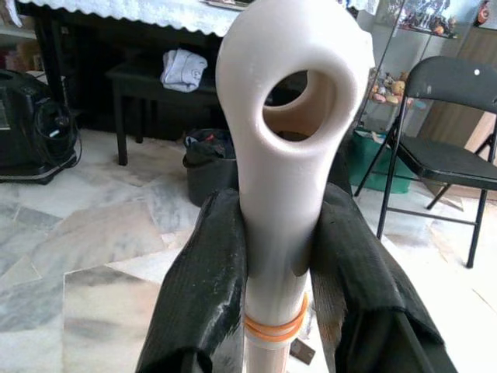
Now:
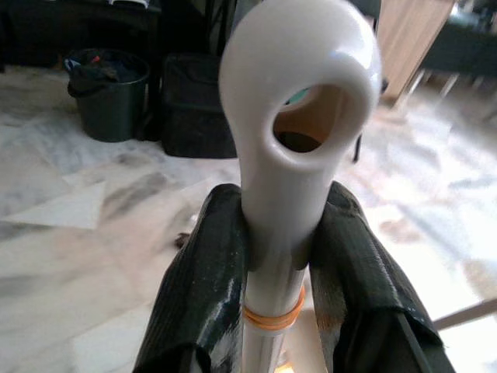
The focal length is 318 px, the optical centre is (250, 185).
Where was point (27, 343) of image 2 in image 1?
out of view
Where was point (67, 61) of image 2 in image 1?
[188, 137]
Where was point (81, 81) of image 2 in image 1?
[195, 154]
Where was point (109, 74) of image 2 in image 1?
[218, 151]
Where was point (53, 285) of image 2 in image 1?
[127, 337]
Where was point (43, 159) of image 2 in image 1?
[150, 217]
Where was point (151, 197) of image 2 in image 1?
hidden
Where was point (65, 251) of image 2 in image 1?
[146, 306]
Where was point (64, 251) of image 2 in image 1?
[145, 305]
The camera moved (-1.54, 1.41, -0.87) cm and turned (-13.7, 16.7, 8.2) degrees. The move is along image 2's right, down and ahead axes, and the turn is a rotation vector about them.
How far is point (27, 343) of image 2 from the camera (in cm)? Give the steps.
Same point in image 1: out of view, so can't triangulate
Estimated depth ≈ 76.8 cm
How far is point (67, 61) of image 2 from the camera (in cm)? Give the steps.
Same point in image 1: (188, 137)
Lens distortion: small
Without the rotation = (188, 137) rotated by (13.7, -16.7, -8.2) degrees = (60, 63)
Shift in x = 60 - 67 = -7 px, too small to triangulate
Estimated depth ≈ 107.6 cm
